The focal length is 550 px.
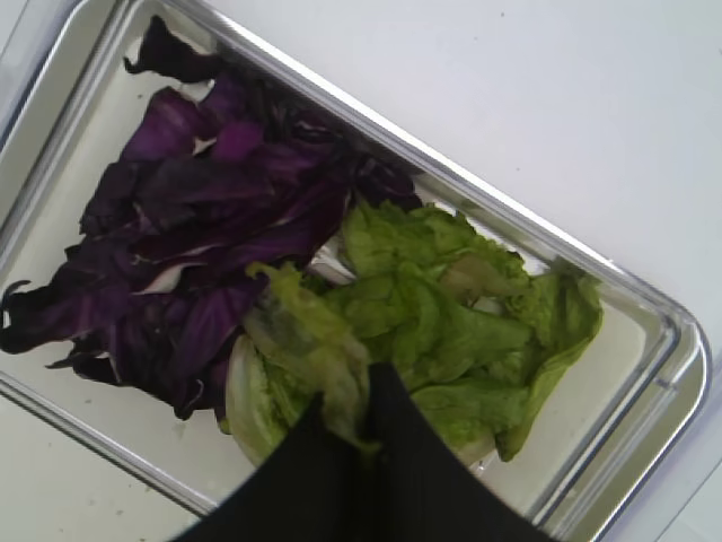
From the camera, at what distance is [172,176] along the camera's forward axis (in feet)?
0.639

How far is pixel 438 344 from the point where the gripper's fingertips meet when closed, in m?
0.071

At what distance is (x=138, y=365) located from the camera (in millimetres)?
206

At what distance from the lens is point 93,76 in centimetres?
21.1

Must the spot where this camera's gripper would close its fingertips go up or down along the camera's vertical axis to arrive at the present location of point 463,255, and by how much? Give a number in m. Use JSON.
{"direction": "up", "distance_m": 0.032}

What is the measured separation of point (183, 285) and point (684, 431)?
0.192 metres

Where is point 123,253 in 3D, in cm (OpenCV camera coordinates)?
(-8.8, 0.0, 20.3)

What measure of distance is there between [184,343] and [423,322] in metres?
0.086

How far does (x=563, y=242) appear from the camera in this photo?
7.32 inches

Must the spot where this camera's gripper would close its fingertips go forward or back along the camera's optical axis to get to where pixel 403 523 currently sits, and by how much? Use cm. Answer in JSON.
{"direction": "back", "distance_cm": 5.5}

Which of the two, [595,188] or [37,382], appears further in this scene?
[37,382]

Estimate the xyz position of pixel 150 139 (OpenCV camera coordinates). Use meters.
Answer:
(-0.076, -0.041, 0.197)

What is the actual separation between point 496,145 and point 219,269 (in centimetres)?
11.1

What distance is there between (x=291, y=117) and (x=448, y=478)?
0.146 meters

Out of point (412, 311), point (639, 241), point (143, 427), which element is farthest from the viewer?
point (143, 427)

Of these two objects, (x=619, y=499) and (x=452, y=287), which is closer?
(x=452, y=287)

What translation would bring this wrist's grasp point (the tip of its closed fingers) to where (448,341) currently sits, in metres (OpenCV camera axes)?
(0.028, -0.004, 0.064)

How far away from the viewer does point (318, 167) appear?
0.188 metres

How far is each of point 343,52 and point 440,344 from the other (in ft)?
0.368

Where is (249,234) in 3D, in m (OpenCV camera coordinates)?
(-0.039, -0.007, 0.187)

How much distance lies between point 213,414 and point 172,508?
46 mm

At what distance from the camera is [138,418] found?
9.10 inches

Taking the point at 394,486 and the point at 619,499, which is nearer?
the point at 394,486

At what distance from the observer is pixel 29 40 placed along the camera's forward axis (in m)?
0.207

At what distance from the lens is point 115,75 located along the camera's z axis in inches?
8.32

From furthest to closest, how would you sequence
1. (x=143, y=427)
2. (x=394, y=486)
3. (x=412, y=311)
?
(x=143, y=427) > (x=412, y=311) > (x=394, y=486)

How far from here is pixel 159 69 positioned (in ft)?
0.616
